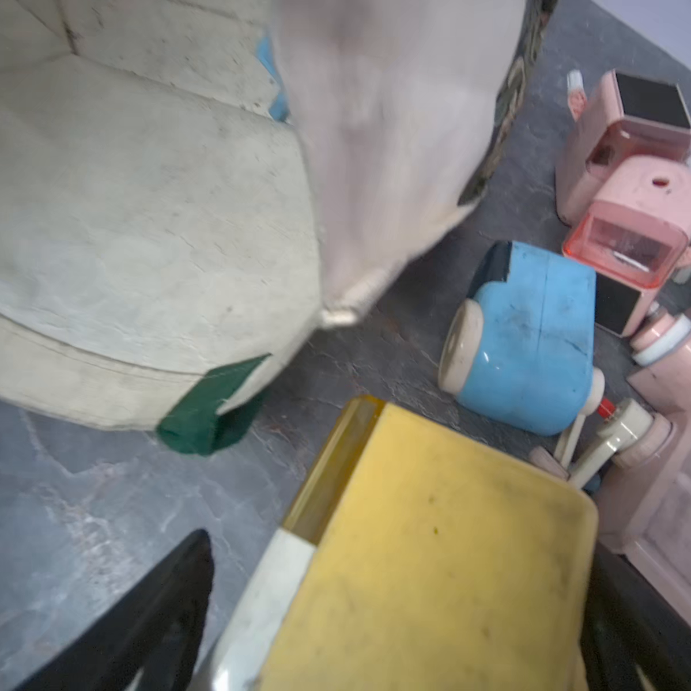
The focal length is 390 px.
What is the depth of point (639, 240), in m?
0.21
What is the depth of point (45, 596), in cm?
16.7
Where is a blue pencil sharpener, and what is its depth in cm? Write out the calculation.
Position in the image: (518, 347)
Endpoints: (504, 422), (561, 256)
Size in the image = √((561 − 504)² + (422 − 256)²) = 176 px
Actual size ≈ 8.7 cm
Distance = focal length × actual size ÷ size in the image = 390 × 8.7 ÷ 176 = 19.3 cm
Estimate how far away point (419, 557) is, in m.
0.08
